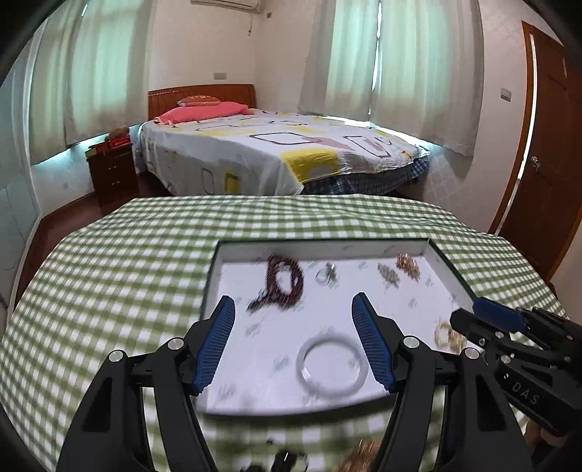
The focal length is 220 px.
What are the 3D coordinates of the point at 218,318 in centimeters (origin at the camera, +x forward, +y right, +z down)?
(9.3, -3.4, 3.4)

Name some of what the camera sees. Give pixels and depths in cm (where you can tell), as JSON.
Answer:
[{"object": "shallow white box tray", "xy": [451, 276], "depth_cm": 26.7}, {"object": "pale jade bangle", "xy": [330, 365]}, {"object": "green-checked bench", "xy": [146, 247], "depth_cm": 30.6}]

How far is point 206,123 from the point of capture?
132.7 centimetres

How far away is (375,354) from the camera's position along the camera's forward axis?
0.254 ft

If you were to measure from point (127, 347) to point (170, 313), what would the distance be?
6.8 cm

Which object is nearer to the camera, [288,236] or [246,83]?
[288,236]

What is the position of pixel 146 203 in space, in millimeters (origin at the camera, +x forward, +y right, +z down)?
(466, -371, -100)

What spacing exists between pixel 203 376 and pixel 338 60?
7.035 ft

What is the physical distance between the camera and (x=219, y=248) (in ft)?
0.907

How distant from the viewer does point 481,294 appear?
0.869 feet

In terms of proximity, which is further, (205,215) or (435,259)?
(205,215)

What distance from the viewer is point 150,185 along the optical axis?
174.9 centimetres

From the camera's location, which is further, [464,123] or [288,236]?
[464,123]

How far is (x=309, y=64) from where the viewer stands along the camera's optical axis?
1615 mm

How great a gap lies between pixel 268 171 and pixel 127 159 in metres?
1.710

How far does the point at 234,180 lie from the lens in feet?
2.222

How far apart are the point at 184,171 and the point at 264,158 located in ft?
1.996

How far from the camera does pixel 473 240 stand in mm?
403
